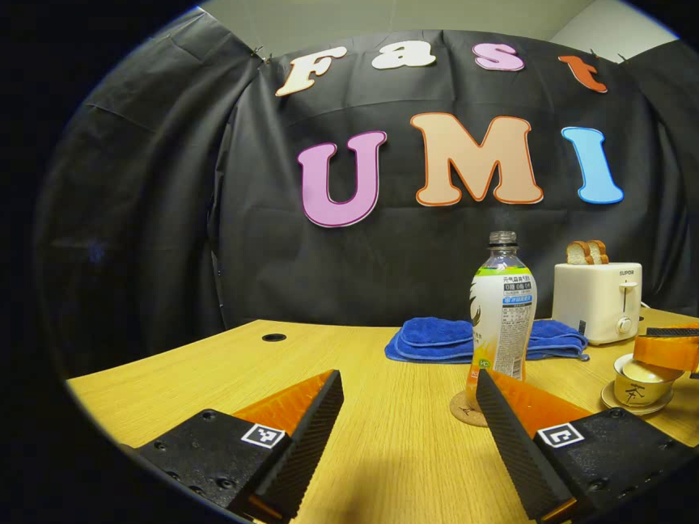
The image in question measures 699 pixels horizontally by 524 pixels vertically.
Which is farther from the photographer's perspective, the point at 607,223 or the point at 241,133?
the point at 241,133

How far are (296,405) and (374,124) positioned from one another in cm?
79.1

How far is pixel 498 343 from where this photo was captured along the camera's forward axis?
18.1 centimetres

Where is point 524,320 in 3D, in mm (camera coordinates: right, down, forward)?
(142, 58, 174)

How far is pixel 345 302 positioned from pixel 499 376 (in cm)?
59.2

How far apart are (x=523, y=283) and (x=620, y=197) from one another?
0.747 meters

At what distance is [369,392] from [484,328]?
0.182m

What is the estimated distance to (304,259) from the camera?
0.733 m

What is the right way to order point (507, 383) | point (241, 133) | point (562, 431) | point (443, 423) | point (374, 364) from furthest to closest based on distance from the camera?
point (241, 133)
point (374, 364)
point (443, 423)
point (507, 383)
point (562, 431)

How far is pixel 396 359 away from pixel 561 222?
1.929 ft

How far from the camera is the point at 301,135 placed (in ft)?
2.477

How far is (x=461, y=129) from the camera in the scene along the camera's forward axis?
594 mm

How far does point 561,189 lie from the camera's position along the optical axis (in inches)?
20.04

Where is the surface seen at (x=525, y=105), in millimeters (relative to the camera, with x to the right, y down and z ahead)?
(514, -582, 535)

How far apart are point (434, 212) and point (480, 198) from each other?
0.132 metres

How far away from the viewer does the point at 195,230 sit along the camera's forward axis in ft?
2.258

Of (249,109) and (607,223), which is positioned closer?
(607,223)

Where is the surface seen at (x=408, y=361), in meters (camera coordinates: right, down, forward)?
(0.085, 0.177, 0.370)

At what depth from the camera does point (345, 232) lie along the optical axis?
2.294 feet

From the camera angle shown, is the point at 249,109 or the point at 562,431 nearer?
the point at 562,431

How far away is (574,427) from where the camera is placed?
0.046 meters

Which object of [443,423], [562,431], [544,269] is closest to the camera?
[562,431]

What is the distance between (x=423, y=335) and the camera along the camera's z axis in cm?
42.4
